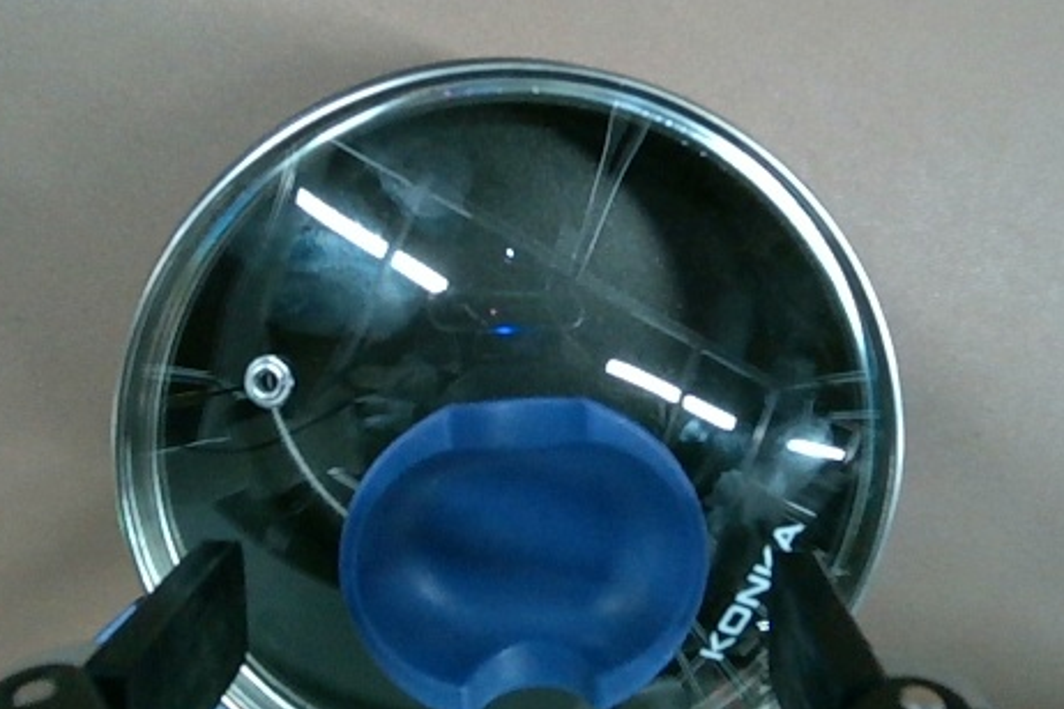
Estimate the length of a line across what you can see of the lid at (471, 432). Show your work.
Physical size ≈ 16.7 cm
Endpoints: (116, 432), (899, 432)
Size in pixels = 899 - 116 = 783 px
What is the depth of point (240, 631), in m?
0.151
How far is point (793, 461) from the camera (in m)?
0.204
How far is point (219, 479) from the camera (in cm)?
19.6
